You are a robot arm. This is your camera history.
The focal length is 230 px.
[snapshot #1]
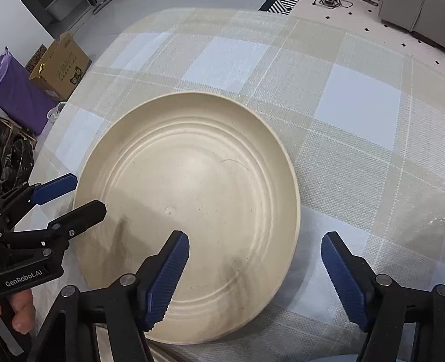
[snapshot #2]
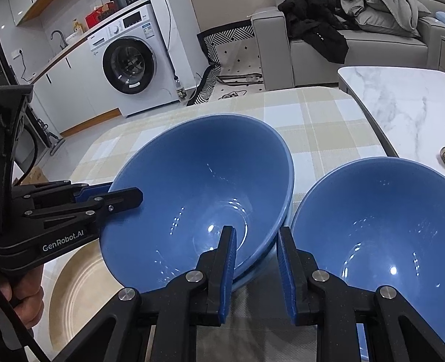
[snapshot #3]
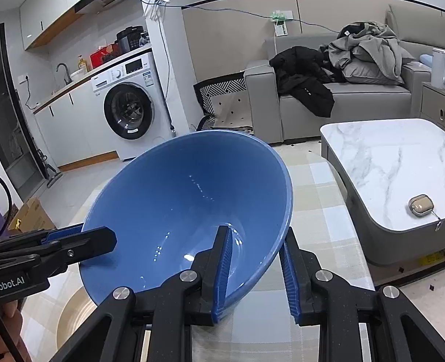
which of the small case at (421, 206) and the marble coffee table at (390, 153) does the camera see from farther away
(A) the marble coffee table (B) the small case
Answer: A
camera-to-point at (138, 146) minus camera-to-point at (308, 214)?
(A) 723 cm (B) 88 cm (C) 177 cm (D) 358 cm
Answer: C
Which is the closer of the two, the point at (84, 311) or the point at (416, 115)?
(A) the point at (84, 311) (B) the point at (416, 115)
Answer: A
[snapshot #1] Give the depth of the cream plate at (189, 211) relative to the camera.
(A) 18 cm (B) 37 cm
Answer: A
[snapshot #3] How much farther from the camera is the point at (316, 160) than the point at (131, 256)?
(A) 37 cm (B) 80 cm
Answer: A
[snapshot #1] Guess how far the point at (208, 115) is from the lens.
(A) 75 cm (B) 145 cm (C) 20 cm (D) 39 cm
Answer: C
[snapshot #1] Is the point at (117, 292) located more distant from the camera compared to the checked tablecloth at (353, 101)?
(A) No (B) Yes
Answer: A
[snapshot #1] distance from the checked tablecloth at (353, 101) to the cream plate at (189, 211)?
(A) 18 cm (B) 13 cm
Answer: A
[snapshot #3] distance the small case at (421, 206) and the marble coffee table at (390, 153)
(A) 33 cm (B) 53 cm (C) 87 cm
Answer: A
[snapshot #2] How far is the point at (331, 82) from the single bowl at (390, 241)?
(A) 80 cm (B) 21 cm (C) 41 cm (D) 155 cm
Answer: D
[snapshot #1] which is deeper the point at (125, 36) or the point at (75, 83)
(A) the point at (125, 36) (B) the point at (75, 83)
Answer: B
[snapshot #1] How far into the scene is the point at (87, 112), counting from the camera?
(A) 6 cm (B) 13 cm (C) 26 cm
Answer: C
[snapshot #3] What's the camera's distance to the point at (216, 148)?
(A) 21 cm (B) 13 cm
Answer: A
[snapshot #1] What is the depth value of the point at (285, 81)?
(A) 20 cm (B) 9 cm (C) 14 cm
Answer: A
